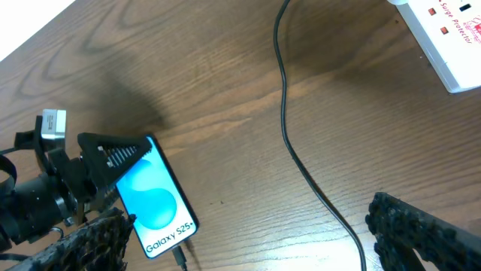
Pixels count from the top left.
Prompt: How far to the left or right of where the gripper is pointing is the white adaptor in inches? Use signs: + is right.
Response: +7.6

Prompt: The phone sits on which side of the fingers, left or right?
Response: left

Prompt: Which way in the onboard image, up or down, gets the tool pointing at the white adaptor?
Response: up

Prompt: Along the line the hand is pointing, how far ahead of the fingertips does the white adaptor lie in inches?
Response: 7.2

